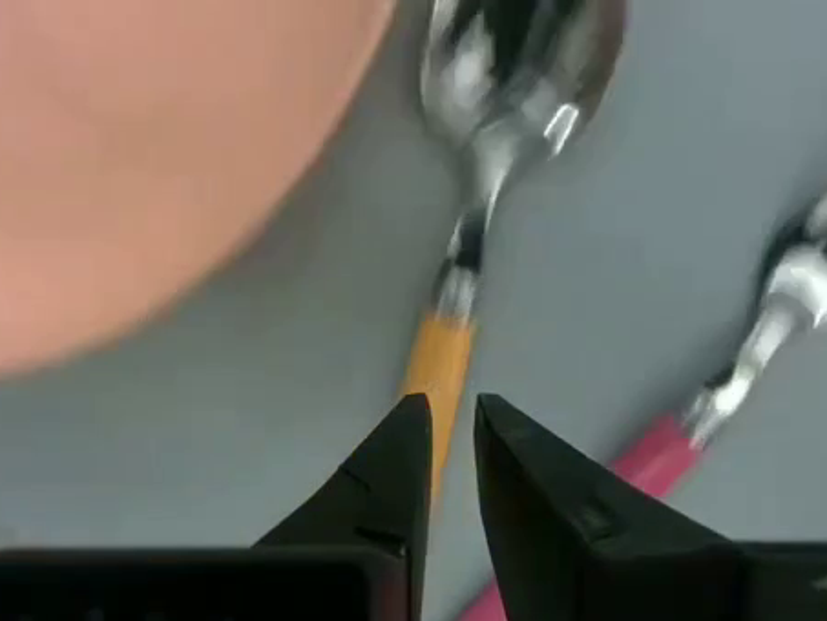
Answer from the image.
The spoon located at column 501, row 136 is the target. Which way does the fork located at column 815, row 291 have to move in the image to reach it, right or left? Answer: left
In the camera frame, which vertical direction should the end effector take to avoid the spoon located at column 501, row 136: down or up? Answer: down
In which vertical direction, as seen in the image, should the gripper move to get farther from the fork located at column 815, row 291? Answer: down
